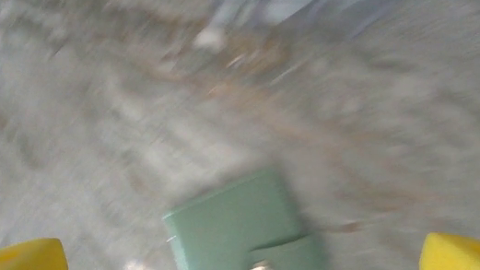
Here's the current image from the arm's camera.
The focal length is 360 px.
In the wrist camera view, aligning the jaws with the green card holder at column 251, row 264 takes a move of 0.7 cm to the right and 10.4 cm down.
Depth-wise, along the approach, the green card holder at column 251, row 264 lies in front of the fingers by 9.1 cm.
